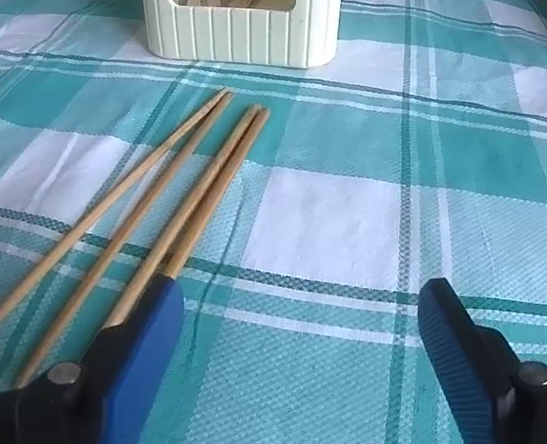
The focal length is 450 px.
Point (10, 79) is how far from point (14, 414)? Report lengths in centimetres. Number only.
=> 35.2
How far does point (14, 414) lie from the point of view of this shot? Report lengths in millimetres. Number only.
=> 70
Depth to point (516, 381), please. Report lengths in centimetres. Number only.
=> 7.3
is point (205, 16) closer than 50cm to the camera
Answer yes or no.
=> Yes
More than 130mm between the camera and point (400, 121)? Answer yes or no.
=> Yes
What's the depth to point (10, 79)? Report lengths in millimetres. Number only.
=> 331
